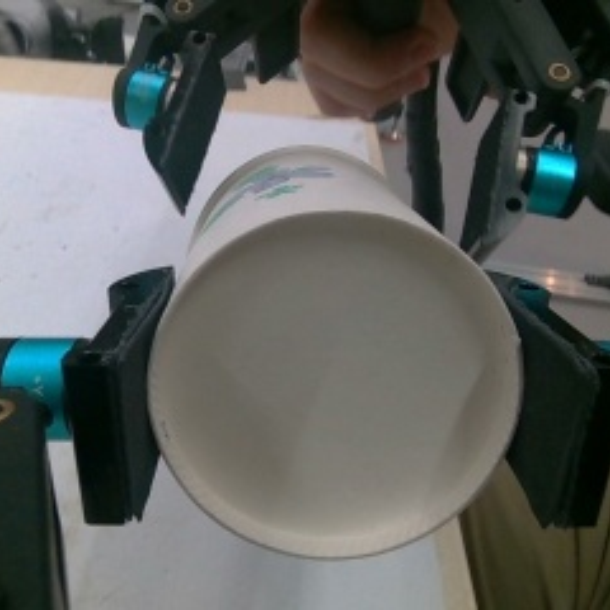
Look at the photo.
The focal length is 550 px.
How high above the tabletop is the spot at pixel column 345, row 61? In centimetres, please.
14.3 cm
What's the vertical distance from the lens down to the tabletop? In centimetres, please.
21.6 cm
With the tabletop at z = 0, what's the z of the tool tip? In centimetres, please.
13.2 cm
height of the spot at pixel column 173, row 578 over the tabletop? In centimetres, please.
0.0 cm
